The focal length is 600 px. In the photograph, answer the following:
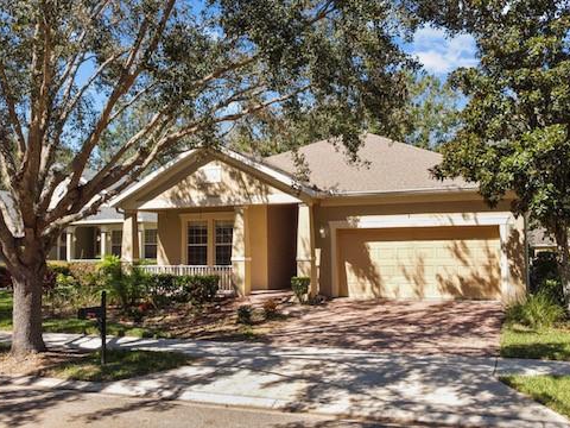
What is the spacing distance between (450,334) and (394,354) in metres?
2.47

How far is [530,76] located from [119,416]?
10.9 metres

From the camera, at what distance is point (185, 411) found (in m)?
7.99

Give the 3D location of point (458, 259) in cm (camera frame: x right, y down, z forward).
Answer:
(521, 137, 1777)

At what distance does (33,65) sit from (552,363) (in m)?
10.0

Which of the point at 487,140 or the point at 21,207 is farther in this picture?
the point at 487,140

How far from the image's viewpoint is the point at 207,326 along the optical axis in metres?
14.8

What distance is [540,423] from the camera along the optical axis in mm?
6885

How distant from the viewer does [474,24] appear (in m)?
13.4

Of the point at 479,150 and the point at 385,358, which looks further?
the point at 479,150

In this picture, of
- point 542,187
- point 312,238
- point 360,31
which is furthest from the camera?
point 312,238

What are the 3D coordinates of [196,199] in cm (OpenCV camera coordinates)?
(-292, -49, 1998)

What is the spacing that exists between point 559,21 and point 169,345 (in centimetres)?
1110

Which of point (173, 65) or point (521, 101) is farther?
point (521, 101)

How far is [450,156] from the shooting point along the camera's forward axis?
14284 mm

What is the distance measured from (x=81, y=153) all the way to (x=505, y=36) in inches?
379

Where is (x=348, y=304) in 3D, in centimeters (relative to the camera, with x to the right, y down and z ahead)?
(187, 267, 1758)

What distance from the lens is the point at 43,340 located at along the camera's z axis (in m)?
12.1

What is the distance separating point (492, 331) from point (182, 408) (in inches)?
301

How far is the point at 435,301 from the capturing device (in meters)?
17.6

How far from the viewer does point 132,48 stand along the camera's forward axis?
1116 cm

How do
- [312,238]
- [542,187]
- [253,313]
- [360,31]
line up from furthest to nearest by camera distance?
[312,238], [253,313], [542,187], [360,31]

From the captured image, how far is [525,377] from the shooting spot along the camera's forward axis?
28.7 ft
